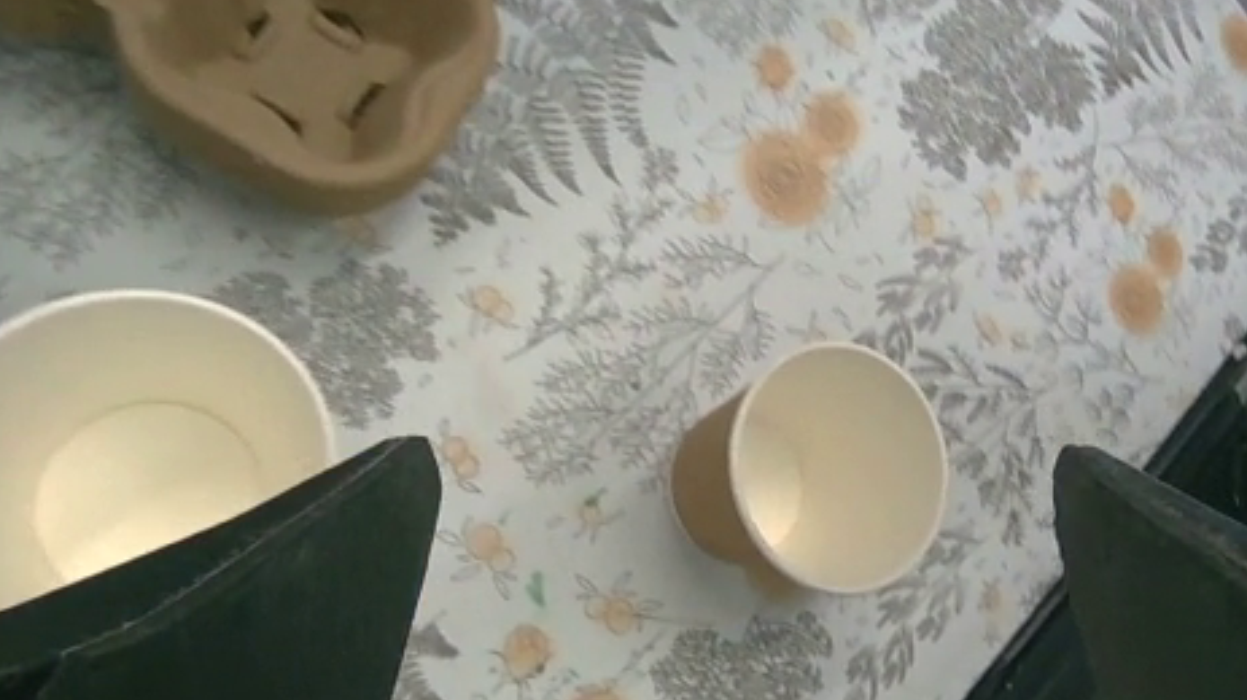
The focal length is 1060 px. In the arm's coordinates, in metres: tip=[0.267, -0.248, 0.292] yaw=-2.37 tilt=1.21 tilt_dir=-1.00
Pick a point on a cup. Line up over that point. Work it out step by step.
Cup: at (812, 483)
Where the gripper would land: (404, 576)
Gap right in the image ≈ 0.165 m
Gap up in the image ≈ 0.045 m
Image right, in the arm's axes = (cos(yaw), sin(yaw)) = (cos(-2.37), sin(-2.37)) = (-0.717, -0.697)
Image up, in the arm's axes = (-sin(yaw), cos(yaw)) = (0.697, -0.717)
Move = gap right × image right + gap up × image up = 0.165 × (-0.717, -0.697) + 0.045 × (0.697, -0.717) = (-0.087, -0.147) m
Goal = tip + move = (0.267, -0.248) + (-0.087, -0.147) = (0.180, -0.395) m
Distance to move = √((-0.087)² + (-0.147)²) = 0.171 m
Lined up before the move (within 0.02 m)? 0.171 ≥ 0.02, so no
